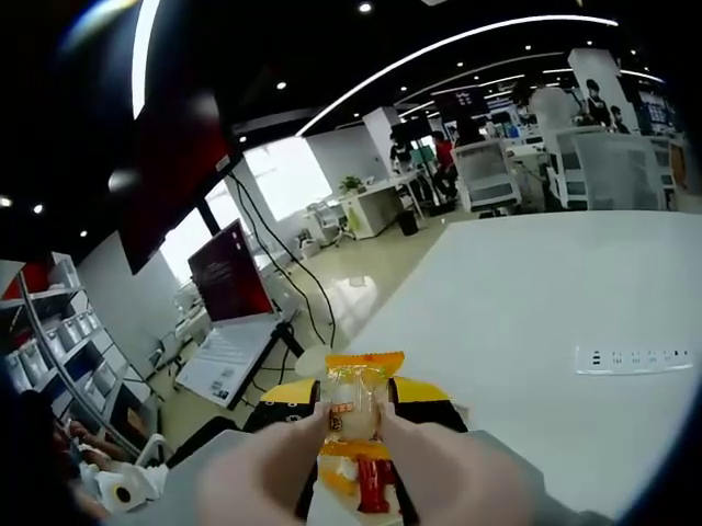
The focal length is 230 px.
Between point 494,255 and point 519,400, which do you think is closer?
point 519,400

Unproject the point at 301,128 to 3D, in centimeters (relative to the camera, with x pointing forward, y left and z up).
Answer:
(443.0, 121.1, 322.7)

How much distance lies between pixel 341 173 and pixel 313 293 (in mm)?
3576

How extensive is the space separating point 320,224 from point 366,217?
1123mm

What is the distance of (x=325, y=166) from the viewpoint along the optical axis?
5.038m

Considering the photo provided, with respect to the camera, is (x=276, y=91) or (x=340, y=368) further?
(x=276, y=91)

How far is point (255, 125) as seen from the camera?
3203mm

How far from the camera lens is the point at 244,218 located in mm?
4057

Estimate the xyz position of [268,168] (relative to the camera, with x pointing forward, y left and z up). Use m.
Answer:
(4.329, 1.832, 2.189)

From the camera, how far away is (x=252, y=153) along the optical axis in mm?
4087

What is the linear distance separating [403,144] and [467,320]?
368.2cm

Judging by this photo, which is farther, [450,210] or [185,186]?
[450,210]

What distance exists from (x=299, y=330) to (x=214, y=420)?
5.040 ft

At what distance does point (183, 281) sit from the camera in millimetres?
3245

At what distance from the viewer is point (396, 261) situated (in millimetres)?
2697

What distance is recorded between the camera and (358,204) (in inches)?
141.60

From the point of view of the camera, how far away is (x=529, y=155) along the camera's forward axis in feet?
5.247

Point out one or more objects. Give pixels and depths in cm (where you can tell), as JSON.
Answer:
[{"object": "white power strip", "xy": [636, 358]}, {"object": "table", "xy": [527, 286], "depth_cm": 39.1}, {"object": "red screen", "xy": [227, 272], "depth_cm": 52.6}, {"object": "packet", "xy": [353, 397], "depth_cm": 10.3}]
